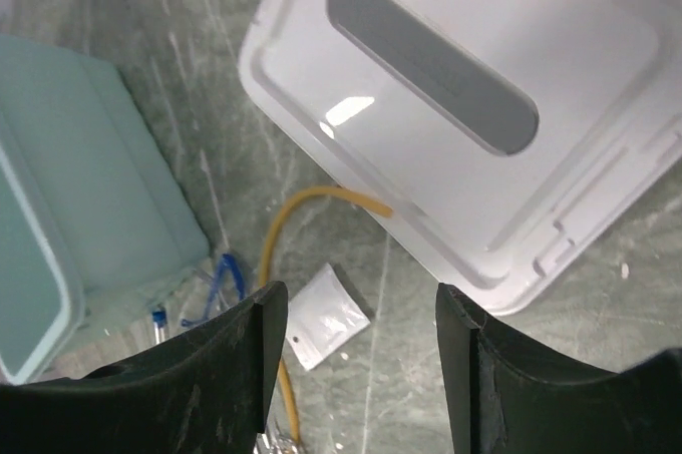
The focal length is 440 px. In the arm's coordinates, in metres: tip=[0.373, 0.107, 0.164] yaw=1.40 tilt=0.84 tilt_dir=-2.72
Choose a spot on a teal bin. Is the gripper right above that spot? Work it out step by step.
Teal bin: at (76, 241)
Going straight down, the gripper lands at: (494, 228)
Offset right in the image ≈ -0.284 m
Offset up in the image ≈ -0.019 m
Image right, in the arm's axes = (cos(yaw), sin(yaw)) = (cos(1.40), sin(1.40)) = (0.170, 0.985)
Image up, in the arm's axes = (-sin(yaw), cos(yaw)) = (-0.985, 0.170)
Move = offset right × image right + offset up × image up = -0.284 × (0.170, 0.985) + (-0.019) × (-0.985, 0.170) = (-0.030, -0.283) m
New position = tip + move = (0.373, 0.107) + (-0.030, -0.283) = (0.343, -0.176) m
Length of the move = √((-0.030)² + (-0.283)²) = 0.285 m
Lined up (within 0.02 m)? 0.285 ≥ 0.02, so no
